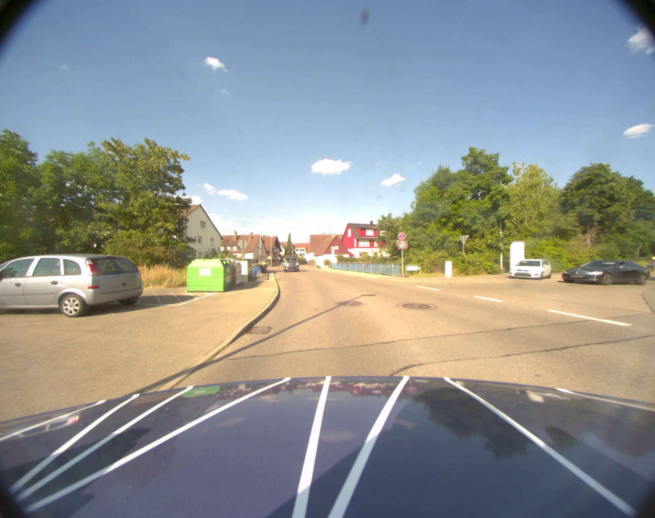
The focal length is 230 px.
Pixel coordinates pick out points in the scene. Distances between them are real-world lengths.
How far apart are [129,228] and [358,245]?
40983 millimetres

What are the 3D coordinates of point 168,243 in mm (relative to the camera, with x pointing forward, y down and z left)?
(18898, -1507, 13164)

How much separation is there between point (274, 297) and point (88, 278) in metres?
5.49

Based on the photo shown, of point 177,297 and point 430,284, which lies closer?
point 177,297

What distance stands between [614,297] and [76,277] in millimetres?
17987

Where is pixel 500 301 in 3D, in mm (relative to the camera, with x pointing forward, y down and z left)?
(8333, 1437, -6232)

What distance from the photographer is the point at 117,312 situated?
6882mm

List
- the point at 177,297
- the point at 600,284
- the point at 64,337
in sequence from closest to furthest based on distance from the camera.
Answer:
1. the point at 64,337
2. the point at 177,297
3. the point at 600,284

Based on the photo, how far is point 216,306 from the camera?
7823mm

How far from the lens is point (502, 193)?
66.9 feet

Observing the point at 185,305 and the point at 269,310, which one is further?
the point at 185,305

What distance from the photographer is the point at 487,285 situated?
13733mm

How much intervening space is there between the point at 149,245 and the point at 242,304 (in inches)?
635

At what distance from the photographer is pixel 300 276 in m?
22.2

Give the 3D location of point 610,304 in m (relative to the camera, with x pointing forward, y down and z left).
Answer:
(7.51, 1.41, -9.22)

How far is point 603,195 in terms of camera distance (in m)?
42.3

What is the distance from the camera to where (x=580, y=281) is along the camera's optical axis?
14016mm

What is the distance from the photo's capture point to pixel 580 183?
1745 inches

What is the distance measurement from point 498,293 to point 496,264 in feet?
49.7

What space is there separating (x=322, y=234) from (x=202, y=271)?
64765 millimetres

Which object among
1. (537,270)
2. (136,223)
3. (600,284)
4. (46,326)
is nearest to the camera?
(46,326)

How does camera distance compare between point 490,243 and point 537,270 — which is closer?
point 537,270

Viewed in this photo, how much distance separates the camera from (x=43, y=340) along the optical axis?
4.67 metres
